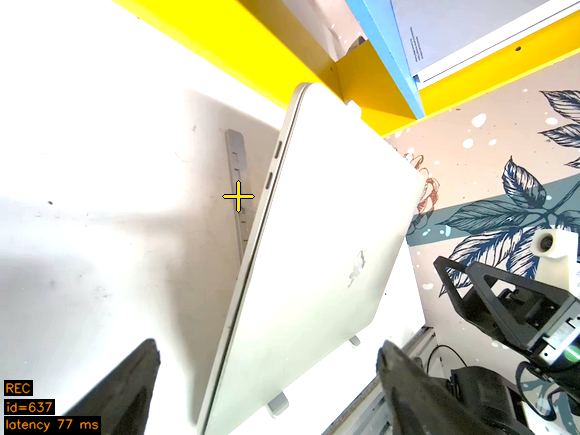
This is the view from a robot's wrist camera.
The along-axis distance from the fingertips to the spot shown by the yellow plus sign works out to 16.2 cm.
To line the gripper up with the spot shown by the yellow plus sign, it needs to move 3.2 cm left.
